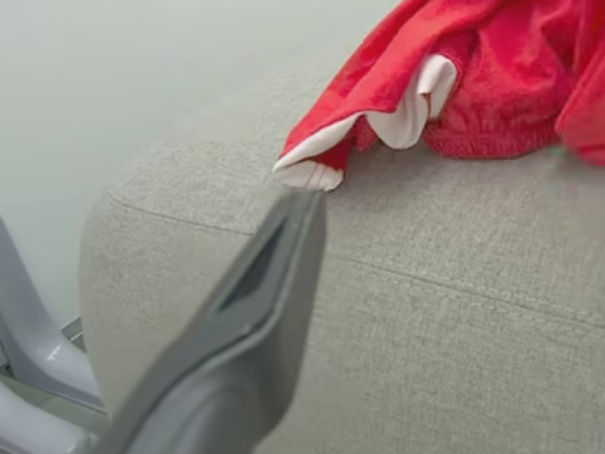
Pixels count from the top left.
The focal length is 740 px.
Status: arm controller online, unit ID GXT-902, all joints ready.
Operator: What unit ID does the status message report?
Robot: GXT-902
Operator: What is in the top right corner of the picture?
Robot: A red garment with white trim.
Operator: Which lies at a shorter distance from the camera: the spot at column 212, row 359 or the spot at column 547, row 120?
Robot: the spot at column 212, row 359
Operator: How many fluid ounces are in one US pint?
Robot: 16 fluid ounces
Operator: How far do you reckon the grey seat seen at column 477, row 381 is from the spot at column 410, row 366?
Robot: 3.6 cm
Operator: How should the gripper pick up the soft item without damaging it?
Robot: Pinch a fold gently and lift slowly.
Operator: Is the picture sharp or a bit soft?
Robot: It is a bit soft, with fine details smoothed over.
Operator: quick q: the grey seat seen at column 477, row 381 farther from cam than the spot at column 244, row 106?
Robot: nope
